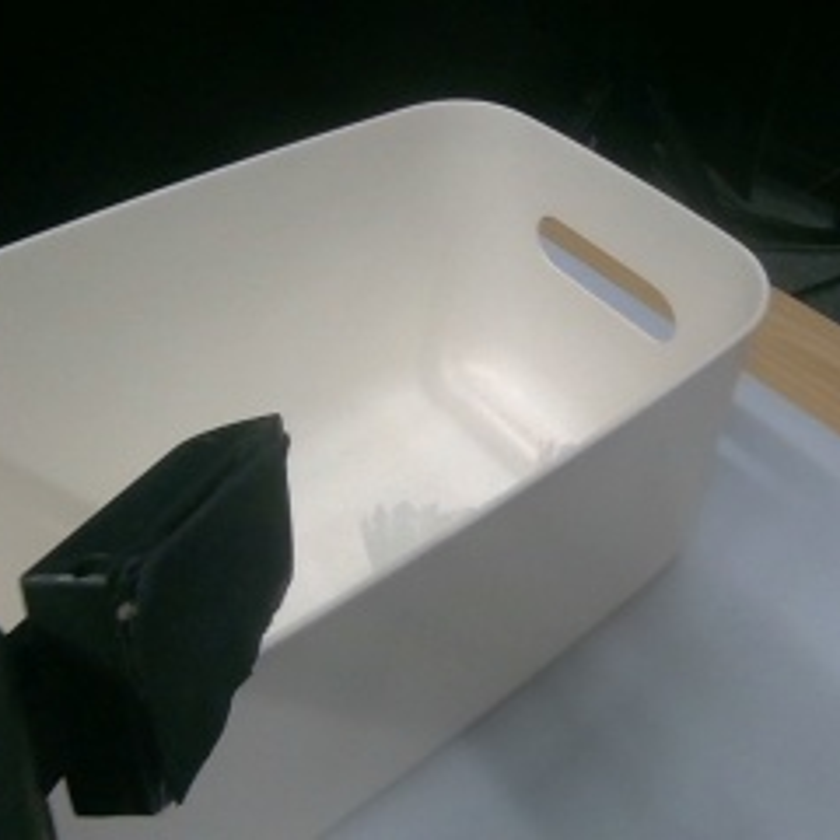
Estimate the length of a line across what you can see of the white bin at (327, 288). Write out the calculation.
Physical size ~ 22.5 cm
Edge pixels: (193, 179), (405, 769)
Apparent size = sqrt((405 - 193)**2 + (769 - 179)**2) = 627 px
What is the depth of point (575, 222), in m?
0.32
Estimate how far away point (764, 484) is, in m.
0.37
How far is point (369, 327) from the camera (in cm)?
36.9
